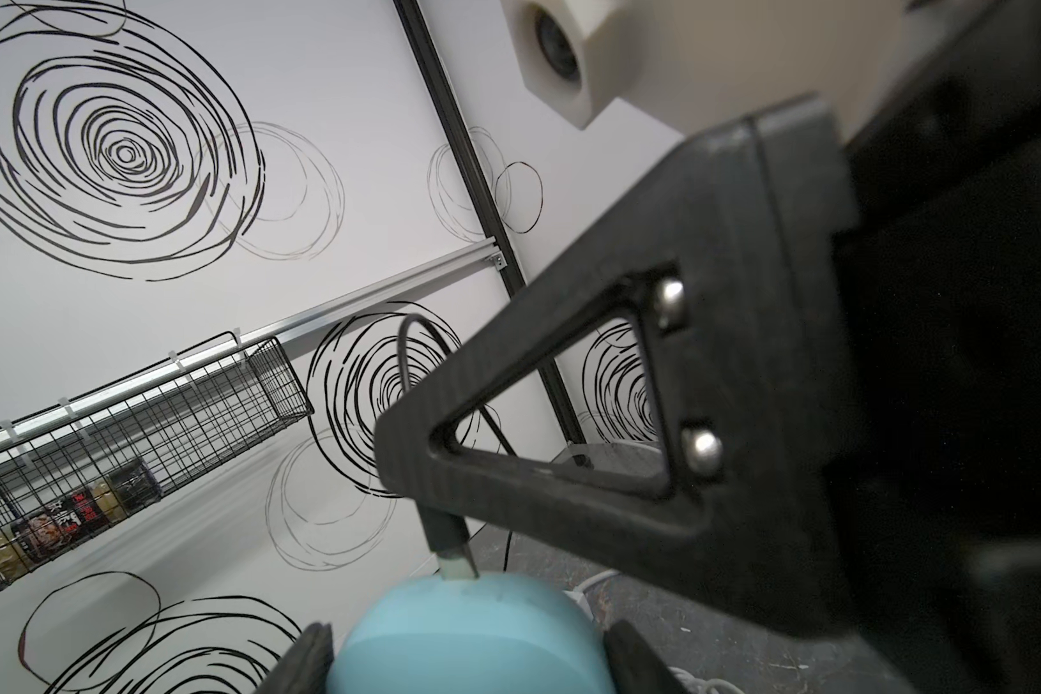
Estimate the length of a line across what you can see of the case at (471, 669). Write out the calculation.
Actual span ≈ 5.1 cm
Endpoints: (331, 669), (608, 669)
Span in pixels = 608 - 331 = 277 px
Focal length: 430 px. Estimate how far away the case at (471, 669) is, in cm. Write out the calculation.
Depth = focal length · actual span / span in pixels = 430 · 5.1 / 277 = 7.9 cm
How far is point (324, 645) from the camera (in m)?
0.090
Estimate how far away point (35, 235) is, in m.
0.479
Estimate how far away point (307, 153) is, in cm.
67.7
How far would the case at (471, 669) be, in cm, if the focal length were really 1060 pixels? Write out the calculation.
Depth = focal length · actual span / span in pixels = 1060 · 5.1 / 277 = 19.5 cm
